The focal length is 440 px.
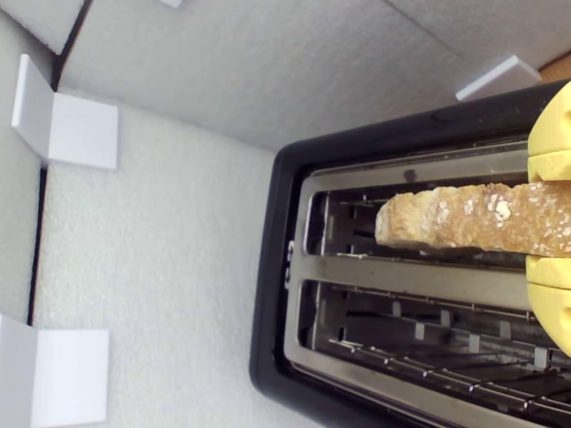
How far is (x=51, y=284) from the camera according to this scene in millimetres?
355

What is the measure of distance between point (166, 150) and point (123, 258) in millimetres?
126

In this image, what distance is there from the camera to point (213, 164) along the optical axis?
1.630 ft

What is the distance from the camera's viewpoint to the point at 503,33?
0.395 meters

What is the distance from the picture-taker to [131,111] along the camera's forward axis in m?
0.451

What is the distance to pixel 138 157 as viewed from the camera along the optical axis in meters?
0.438

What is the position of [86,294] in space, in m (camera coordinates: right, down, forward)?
(-0.165, 0.067, 0.368)

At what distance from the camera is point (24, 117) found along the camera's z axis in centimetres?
36.9

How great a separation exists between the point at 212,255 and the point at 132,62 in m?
0.197

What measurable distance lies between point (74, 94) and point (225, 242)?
0.203m

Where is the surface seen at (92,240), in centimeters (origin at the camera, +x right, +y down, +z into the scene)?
(-16.7, 2.3, 38.3)

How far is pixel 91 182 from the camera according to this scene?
1.312 ft

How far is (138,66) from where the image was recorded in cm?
40.3

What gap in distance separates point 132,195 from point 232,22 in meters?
0.181

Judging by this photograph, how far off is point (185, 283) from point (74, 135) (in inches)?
6.62

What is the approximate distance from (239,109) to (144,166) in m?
0.116

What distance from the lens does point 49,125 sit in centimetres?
39.2

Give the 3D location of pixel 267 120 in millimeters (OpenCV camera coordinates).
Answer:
(-20, -104, 493)
